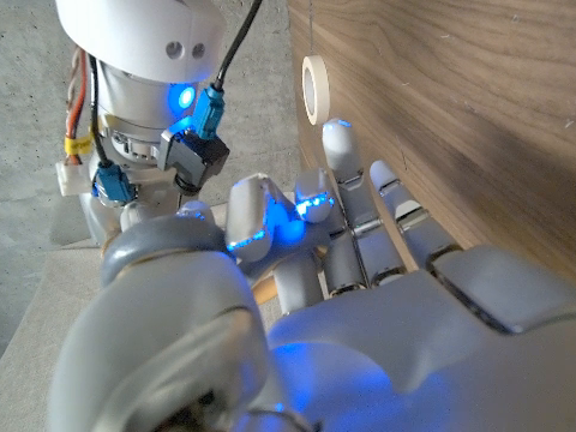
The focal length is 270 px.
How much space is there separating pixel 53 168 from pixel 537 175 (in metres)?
1.056

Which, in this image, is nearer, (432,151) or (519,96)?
(519,96)

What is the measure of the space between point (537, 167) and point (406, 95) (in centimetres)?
14.0

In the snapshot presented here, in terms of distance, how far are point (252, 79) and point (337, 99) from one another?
0.409m

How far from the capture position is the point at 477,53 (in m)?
0.165

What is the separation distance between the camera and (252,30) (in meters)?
0.699

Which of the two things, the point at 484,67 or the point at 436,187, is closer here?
the point at 484,67

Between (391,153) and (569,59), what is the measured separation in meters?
0.182

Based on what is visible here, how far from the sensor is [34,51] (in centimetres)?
65.8

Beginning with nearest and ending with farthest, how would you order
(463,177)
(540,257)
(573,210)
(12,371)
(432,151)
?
(573,210) < (540,257) < (463,177) < (432,151) < (12,371)

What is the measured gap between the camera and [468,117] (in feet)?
0.592

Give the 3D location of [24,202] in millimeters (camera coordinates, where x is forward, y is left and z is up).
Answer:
(862, 770, 36)

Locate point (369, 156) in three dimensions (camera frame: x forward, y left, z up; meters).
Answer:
(0.362, -0.114, 0.075)

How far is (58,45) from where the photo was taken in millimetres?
659

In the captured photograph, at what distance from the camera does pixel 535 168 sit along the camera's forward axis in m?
0.140

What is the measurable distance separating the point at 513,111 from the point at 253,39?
704mm

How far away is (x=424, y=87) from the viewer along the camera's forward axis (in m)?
0.222

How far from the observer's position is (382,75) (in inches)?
11.32

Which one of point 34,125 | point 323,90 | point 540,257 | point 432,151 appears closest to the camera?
point 540,257

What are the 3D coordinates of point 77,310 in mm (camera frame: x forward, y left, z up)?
(765, 559, -234)

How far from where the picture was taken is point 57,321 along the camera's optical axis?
0.744 metres

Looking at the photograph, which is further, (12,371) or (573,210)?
(12,371)

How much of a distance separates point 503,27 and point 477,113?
0.045 meters
